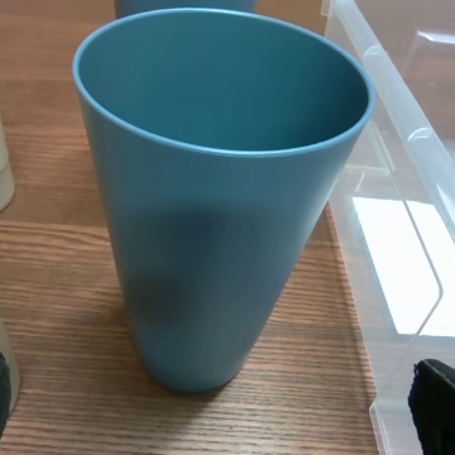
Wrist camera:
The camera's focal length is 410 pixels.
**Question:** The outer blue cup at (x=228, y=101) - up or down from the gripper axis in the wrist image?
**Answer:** Up from the camera's view.

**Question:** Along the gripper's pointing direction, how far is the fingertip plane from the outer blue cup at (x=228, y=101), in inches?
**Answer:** 4.2 inches ahead.

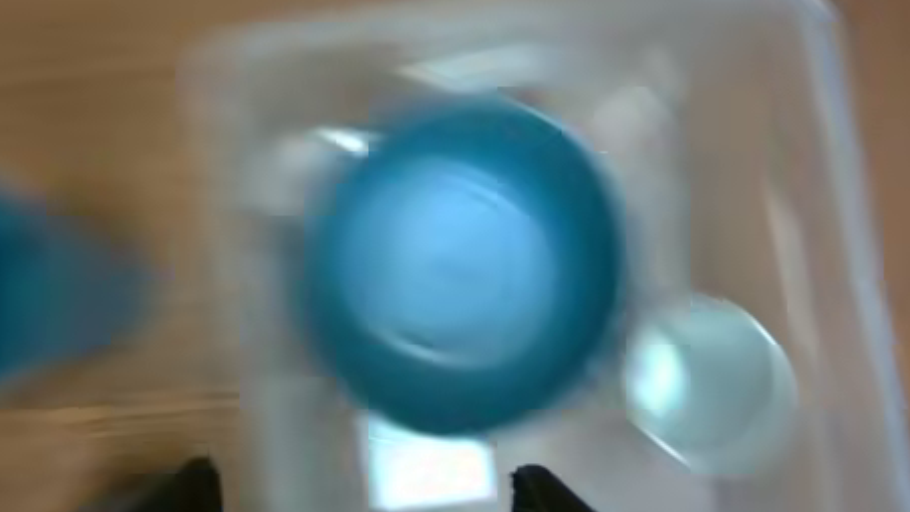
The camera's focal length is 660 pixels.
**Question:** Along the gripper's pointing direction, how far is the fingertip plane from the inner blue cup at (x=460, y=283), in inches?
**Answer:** 10.3 inches ahead.

